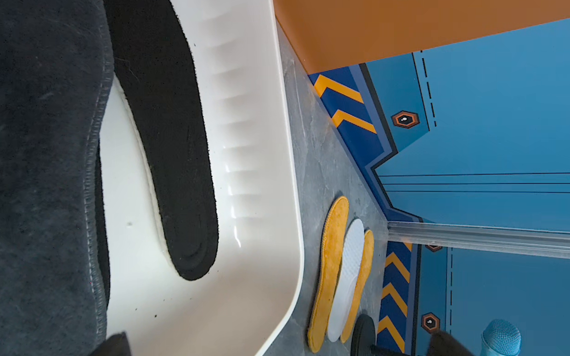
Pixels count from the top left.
[request] Is point [137, 307] less than 320 mm away from where the picture was taken?
[reply] yes
[request] which of point [2, 135] and point [87, 293] does the camera see from farther away
[reply] point [87, 293]
[request] Say the depth of point [486, 211]. No need to be exact.
[reply] approximately 724 mm
[request] how far apart point [152, 228] and point [87, 293]
No need to be exact.
[reply] approximately 66 mm
